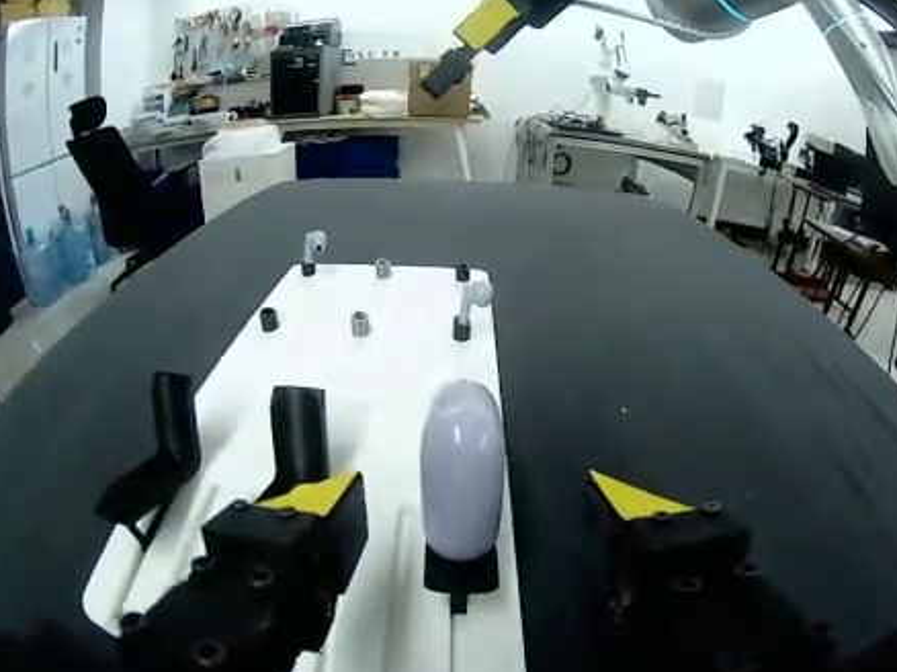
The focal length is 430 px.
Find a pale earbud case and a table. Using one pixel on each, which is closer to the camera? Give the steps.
Pale earbud case: pixel (463, 472), depth ≈ 10.5 cm
Table: pixel (717, 355), depth ≈ 27.1 cm
Comparison: 10.5 < 27.1
Answer: pale earbud case
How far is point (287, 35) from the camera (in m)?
2.11
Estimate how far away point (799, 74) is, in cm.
247.6
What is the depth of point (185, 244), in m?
0.39
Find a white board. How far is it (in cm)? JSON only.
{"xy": [357, 394], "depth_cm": 20.6}
